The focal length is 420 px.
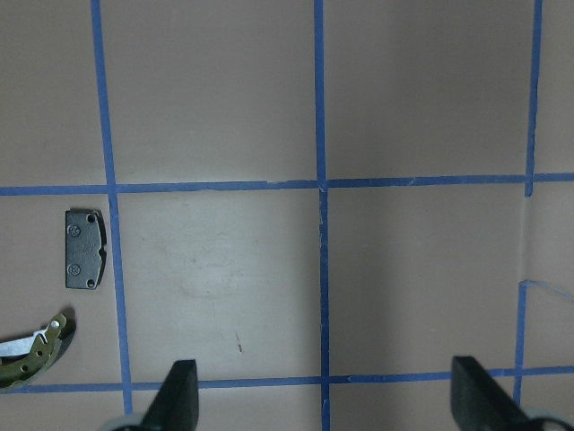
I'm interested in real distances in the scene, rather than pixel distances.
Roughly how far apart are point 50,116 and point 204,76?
0.580 ft

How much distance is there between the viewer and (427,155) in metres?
0.477

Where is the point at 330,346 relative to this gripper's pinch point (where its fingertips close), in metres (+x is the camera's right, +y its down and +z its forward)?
(0.037, 0.099, 0.343)

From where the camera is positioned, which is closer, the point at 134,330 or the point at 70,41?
the point at 70,41

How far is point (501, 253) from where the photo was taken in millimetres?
495

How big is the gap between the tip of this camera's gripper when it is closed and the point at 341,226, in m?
0.332

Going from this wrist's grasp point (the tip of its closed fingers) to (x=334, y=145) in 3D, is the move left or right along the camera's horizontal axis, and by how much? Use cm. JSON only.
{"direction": "right", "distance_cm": 3.8}

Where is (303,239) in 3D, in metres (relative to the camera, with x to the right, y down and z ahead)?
(0.017, 0.026, 0.486)

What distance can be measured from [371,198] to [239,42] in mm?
228

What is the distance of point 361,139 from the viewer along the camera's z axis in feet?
1.551

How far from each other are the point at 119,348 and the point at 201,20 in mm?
389

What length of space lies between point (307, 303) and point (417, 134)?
0.770 feet

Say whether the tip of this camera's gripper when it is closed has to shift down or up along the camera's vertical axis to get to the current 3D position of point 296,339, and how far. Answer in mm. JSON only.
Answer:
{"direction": "down", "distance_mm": 90}

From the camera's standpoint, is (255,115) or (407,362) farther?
(407,362)

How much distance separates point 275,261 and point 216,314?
0.095 metres

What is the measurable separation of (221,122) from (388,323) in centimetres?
30.8

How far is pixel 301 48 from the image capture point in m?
0.458

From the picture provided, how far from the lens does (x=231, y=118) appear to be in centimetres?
46.6

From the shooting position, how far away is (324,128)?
0.470 meters

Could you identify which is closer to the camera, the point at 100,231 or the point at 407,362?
the point at 100,231

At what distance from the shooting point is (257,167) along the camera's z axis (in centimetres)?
47.4

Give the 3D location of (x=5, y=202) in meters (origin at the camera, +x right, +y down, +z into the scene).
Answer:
(-0.322, -0.017, 0.471)

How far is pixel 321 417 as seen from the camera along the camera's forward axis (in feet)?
1.690

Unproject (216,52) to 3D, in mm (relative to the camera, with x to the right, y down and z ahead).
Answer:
(-80, -181, 456)

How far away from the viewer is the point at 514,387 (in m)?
0.518
